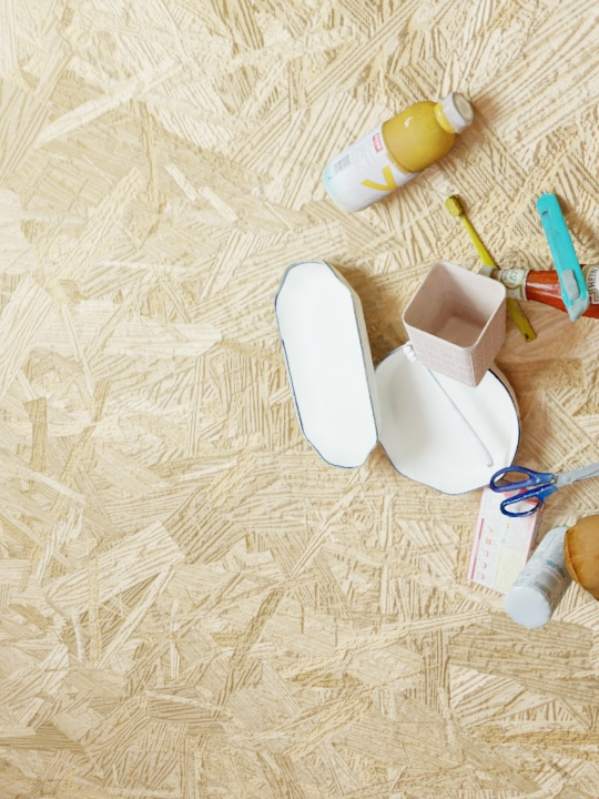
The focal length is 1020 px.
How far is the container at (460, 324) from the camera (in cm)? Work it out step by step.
Edges: (476, 273), (436, 373)
Real span: about 12.0 cm
Apparent span = sqrt((476 - 436)^2 + (373 - 273)^2) = 108 px
Depth = focal length * real span / apparent span = 1020 * 12.0 / 108 = 113.3 cm
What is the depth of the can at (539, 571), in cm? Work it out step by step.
Edges: (567, 528), (508, 615)
Real span: about 12.6 cm
Apparent span = sqrt((567 - 508)^2 + (615 - 528)^2) = 105 px
Depth = focal length * real span / apparent span = 1020 * 12.6 / 105 = 122.4 cm
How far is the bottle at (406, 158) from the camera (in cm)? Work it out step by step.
Edges: (329, 196), (471, 103)
Real span: about 18.6 cm
Apparent span = sqrt((471 - 329)^2 + (196 - 103)^2) = 170 px
Depth = focal length * real span / apparent span = 1020 * 18.6 / 170 = 111.6 cm
